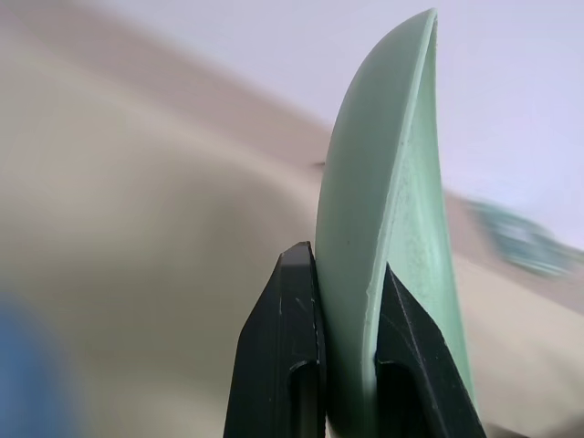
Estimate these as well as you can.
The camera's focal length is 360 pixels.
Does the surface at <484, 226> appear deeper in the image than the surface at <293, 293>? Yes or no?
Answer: yes
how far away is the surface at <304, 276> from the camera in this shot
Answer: The distance from the camera to the surface at <304, 276> is 2.8 inches.
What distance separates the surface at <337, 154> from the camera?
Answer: Seen from the camera, the surface at <337, 154> lies at a depth of 2.9 inches.
